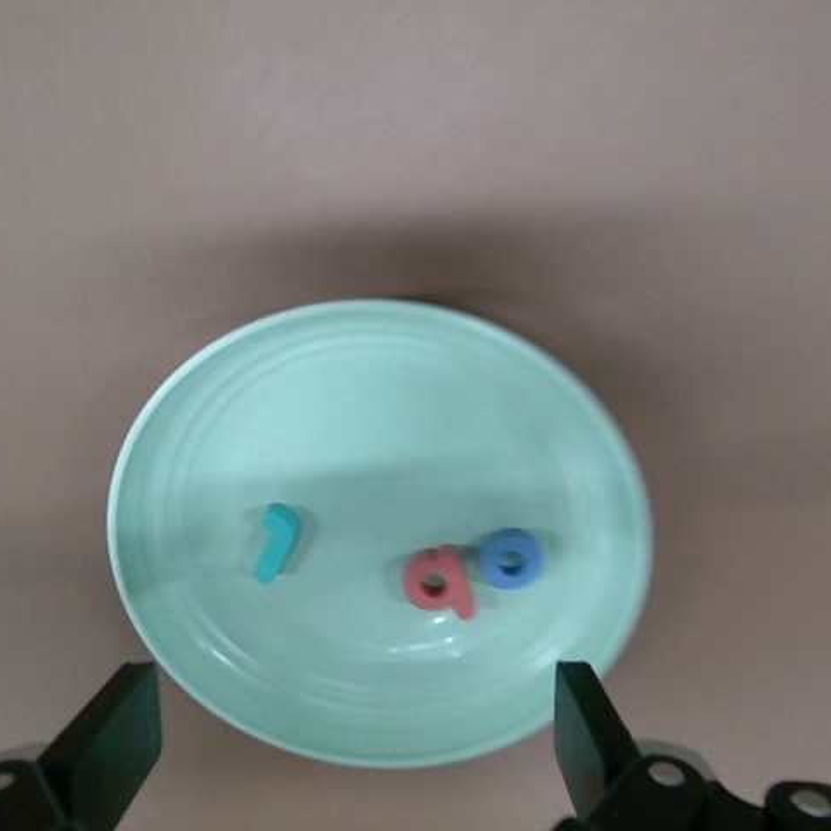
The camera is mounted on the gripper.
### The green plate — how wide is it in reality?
roughly 0.197 metres

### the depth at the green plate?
Depth: 0.252 metres.

